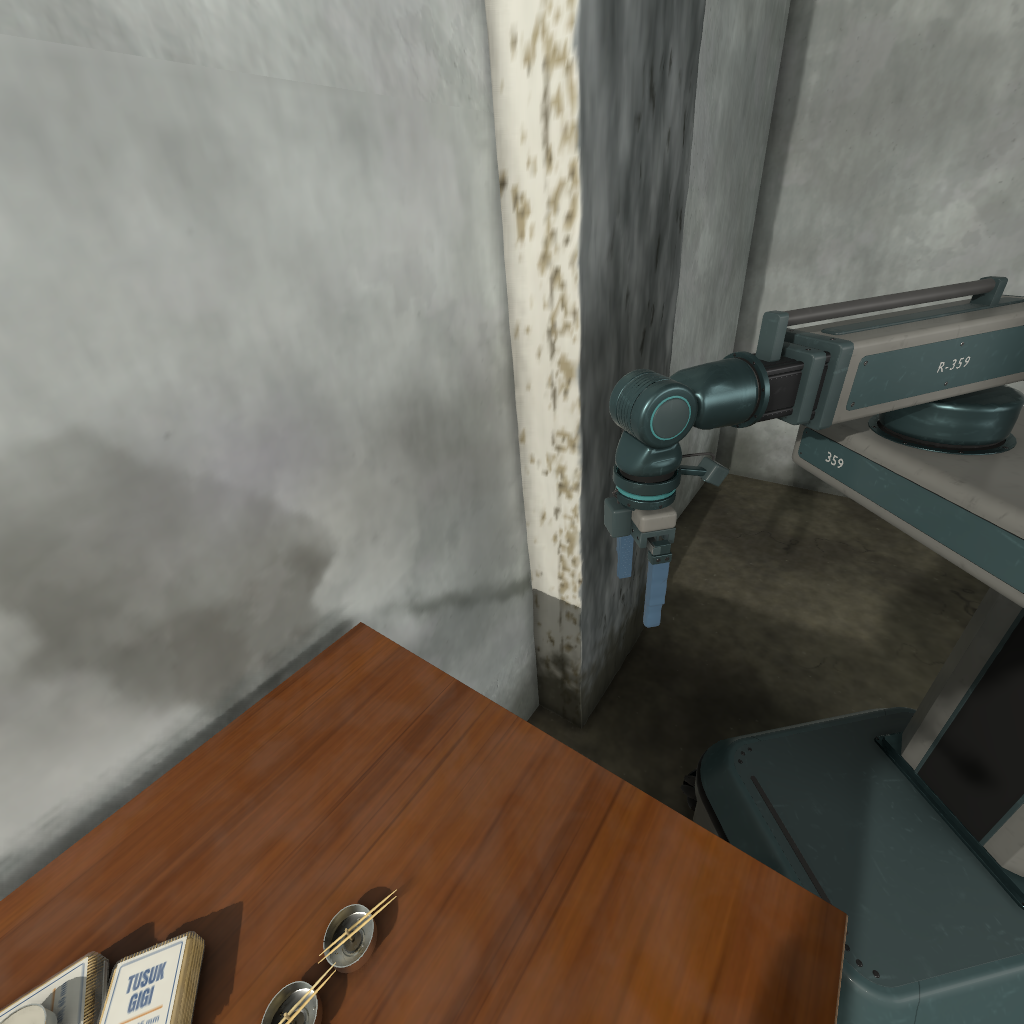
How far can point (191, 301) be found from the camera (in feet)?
1.446

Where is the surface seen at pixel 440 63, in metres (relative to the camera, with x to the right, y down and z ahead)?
(-0.089, -0.561, 0.586)

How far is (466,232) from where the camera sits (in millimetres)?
690

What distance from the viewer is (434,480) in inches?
30.46

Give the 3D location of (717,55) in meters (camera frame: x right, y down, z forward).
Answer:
(0.538, -1.196, 1.229)

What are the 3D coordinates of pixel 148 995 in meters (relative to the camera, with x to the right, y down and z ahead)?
(-0.261, 0.347, 0.337)

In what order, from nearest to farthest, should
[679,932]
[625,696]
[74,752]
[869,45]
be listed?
[679,932] → [74,752] → [625,696] → [869,45]

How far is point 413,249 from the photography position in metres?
0.624

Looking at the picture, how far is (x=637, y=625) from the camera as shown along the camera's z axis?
1.520 meters

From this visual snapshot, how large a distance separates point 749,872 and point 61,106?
31.57 inches

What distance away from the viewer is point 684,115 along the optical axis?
2.821 ft

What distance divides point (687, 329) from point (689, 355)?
114 mm

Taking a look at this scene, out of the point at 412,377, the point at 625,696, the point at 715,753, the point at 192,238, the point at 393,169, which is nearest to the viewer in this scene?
the point at 192,238

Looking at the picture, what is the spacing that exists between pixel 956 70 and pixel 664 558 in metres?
2.092

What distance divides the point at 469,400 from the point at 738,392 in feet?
1.497

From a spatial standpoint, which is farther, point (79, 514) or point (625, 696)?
point (625, 696)

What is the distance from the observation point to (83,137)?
0.359m

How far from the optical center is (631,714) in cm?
133.4

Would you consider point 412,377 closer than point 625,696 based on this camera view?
Yes

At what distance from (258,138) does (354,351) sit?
0.216 meters

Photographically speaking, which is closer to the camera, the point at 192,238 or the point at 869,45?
the point at 192,238

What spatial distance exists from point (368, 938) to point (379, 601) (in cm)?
43.2

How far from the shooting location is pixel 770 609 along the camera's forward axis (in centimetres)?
163.1
